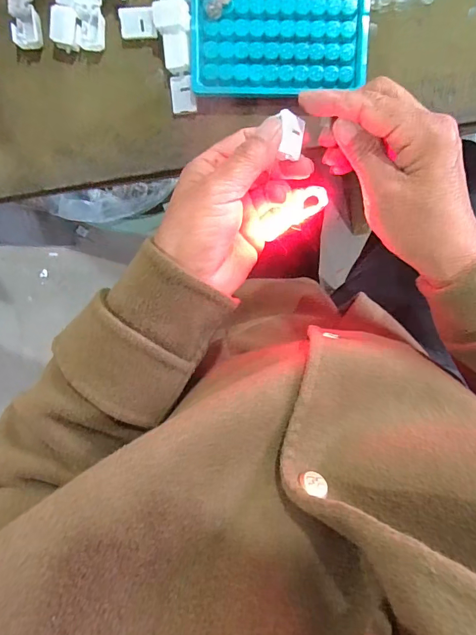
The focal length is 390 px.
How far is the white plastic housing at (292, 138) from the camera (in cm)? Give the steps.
Endpoints: (289, 110), (291, 160)
True size ≈ 3.2 cm
Size in pixels = √((291 - 289)² + (160 - 110)²) = 50 px
Depth = focal length · true size / size in pixels = 390 · 3.2 / 50 = 25.0 cm
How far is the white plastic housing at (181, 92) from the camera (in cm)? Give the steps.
Endpoints: (180, 75), (185, 114)
True size ≈ 3.1 cm
Size in pixels = √((185 - 180)² + (114 - 75)²) = 39 px
Depth = focal length · true size / size in pixels = 390 · 3.1 / 39 = 31.0 cm
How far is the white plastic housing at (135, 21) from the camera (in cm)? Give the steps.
Endpoints: (120, 30), (156, 30)
True size ≈ 2.7 cm
Size in pixels = 156 - 120 = 36 px
Depth = focal length · true size / size in pixels = 390 · 2.7 / 36 = 29.2 cm
